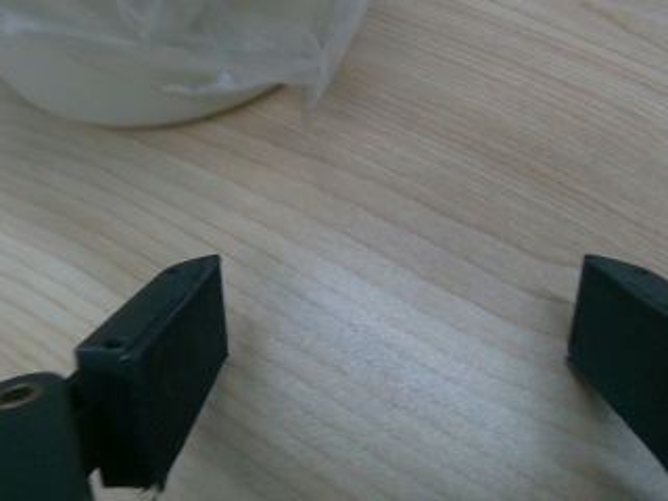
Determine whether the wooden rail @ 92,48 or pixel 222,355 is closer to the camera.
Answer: No wooden rail in view.
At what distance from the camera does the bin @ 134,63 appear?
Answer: 130 millimeters.
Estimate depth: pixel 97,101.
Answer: 142 millimeters.
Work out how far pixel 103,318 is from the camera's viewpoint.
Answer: 117 millimeters.
